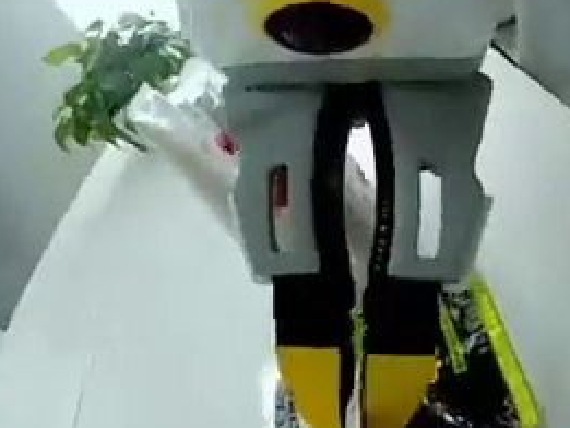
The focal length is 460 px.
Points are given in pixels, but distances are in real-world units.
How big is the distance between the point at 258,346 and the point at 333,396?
0.21 m

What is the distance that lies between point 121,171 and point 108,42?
0.36m

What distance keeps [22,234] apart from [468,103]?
3352 mm

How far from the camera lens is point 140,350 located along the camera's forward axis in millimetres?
451

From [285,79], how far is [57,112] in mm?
1080

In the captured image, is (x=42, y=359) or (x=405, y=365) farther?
(x=42, y=359)

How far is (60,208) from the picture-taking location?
281.2 cm

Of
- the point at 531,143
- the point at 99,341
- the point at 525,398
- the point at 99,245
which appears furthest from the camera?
the point at 99,245

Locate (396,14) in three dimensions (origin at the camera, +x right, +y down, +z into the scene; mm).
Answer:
(22, -43, 90)

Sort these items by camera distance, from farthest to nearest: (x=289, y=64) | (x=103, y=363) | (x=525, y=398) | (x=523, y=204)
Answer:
(x=103, y=363) > (x=523, y=204) > (x=525, y=398) > (x=289, y=64)

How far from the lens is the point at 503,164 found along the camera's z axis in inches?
11.92

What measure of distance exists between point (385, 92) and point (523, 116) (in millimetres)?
252

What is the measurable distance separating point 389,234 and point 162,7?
2508mm

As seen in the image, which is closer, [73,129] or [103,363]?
[103,363]

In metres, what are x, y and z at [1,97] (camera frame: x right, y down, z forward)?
(-1.740, -0.770, 2.388)

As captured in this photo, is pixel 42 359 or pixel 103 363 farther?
pixel 42 359

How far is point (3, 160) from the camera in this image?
2.59 metres

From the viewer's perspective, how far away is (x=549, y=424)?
167 millimetres

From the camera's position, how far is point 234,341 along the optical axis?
14.08 inches

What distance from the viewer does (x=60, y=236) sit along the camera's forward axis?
47.99 inches

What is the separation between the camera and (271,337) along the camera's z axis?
13.08 inches

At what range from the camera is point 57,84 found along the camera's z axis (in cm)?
240.0

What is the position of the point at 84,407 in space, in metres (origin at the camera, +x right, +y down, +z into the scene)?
(-0.234, 0.207, 0.455)
